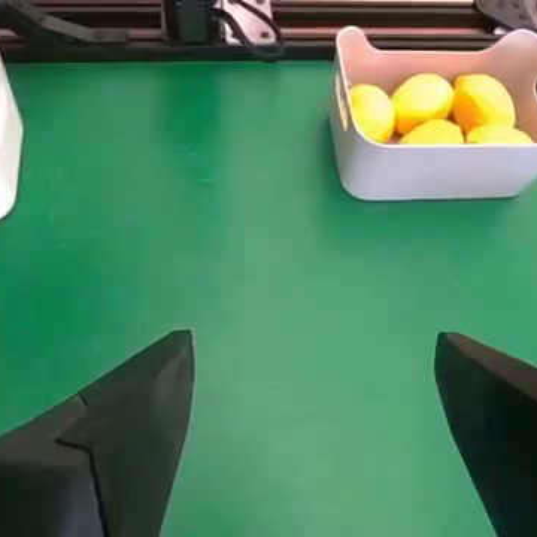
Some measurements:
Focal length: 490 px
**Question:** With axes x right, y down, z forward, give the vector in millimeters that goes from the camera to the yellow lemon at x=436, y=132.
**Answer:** (148, -123, 425)

